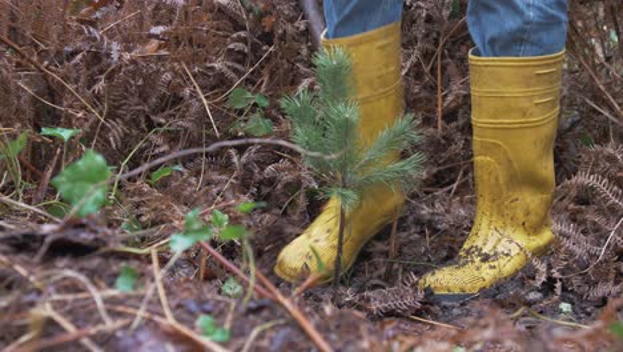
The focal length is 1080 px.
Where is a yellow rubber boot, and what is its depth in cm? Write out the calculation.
Position in the image: (373, 122)
Opposite edges: (325, 279), (394, 23)
Size in pixels = √((394 - 325)² + (279 - 23)²) = 265 px
Actual size ≈ 37.0 cm
Depth = focal length × actual size / size in pixels = 1080 × 37.0 / 265 = 150.8 cm
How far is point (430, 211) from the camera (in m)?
1.632
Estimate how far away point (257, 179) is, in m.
1.644
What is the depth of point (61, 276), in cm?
88.7
